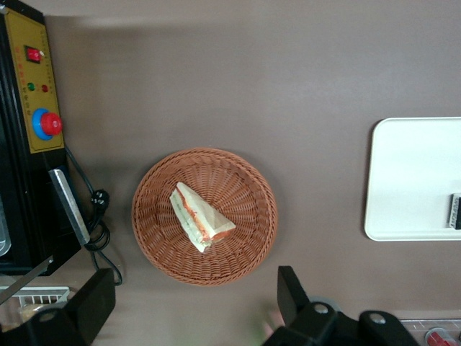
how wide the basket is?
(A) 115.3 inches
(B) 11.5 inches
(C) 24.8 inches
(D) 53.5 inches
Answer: B
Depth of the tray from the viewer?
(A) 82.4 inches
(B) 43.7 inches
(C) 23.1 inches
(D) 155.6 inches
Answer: C
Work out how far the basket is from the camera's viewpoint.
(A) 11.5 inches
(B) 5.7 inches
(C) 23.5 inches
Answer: C
